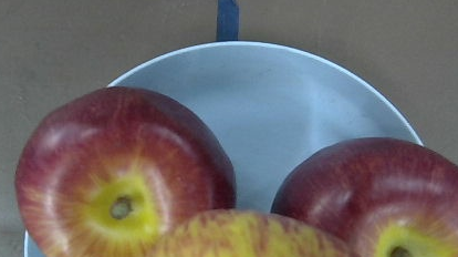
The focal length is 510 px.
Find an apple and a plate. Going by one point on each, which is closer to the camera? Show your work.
Apple: at (122, 163), depth ≈ 16.9 cm
Plate: at (274, 102), depth ≈ 23.2 cm
Depths: 16.9 < 23.2
Answer: apple
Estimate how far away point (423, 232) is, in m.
0.17
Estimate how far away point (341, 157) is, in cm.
18.1
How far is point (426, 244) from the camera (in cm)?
17.0
